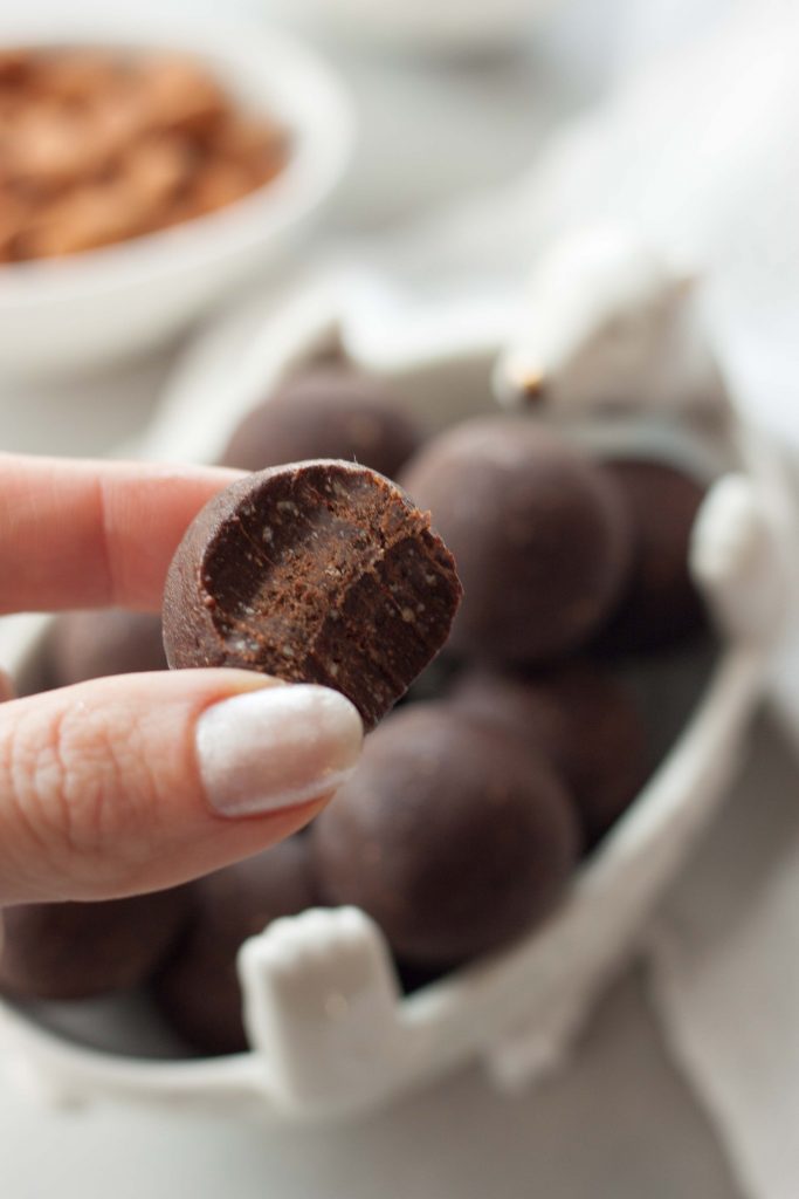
[INFO] real distance the point at 143,714 to the bitten chocolate truffle @ 314,584: 0.7 inches
[INFO] the bitten chocolate truffle @ 314,584 distance from lens: 6.7 inches
[INFO] the point at 246,621 distance from the point at 156,807: 0.7 inches
[INFO] the point at 143,714 z distance from camera: 6.4 inches
[INFO] the point at 61,817 z-depth: 6.6 inches
